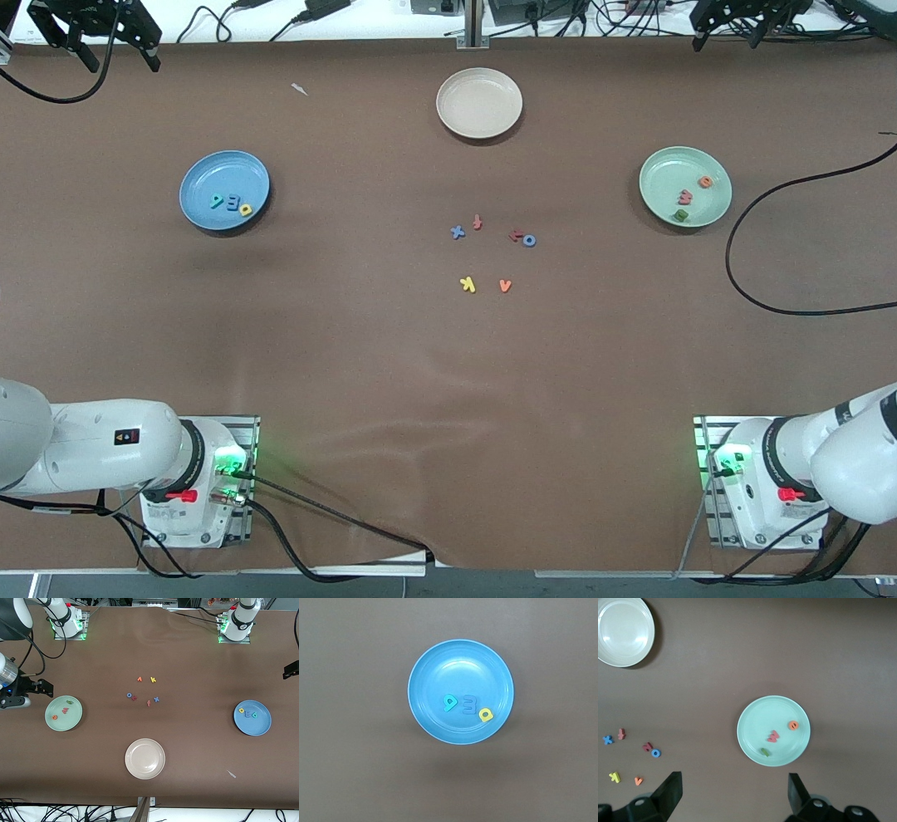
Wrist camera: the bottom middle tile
the blue plate near (435, 673) camera distance:
538 mm.
3D dist the point at (433, 784) to the point at (396, 713):
168 mm.
the point at (538, 603) depth:
506 mm.
the point at (433, 784) depth value:
586 mm.
real distance the blue plate near (435, 673) to the point at (424, 818):
315 mm.
